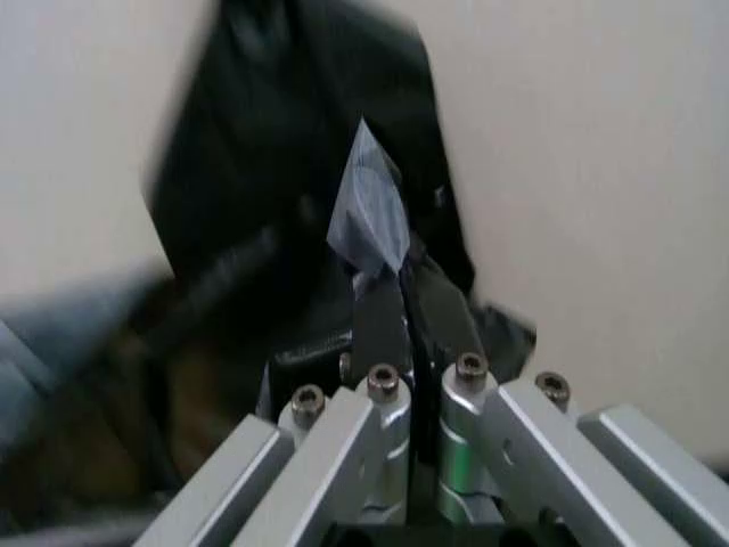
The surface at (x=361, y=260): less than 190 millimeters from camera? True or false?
true
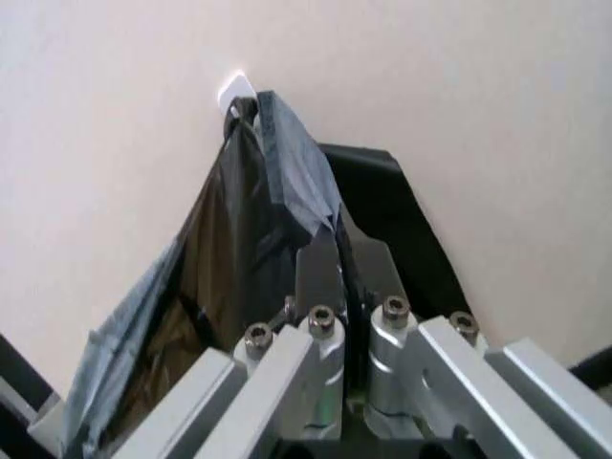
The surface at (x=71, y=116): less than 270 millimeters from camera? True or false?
false
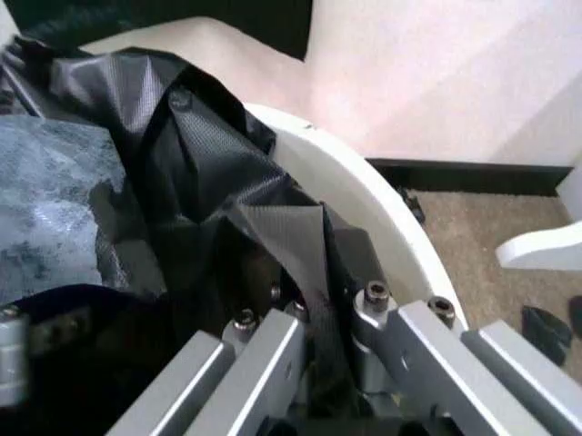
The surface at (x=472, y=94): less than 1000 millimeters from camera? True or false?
true
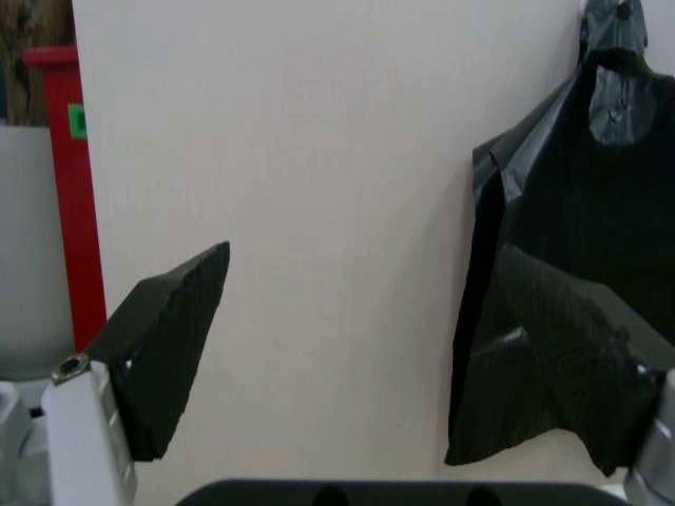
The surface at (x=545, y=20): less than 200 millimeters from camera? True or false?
false
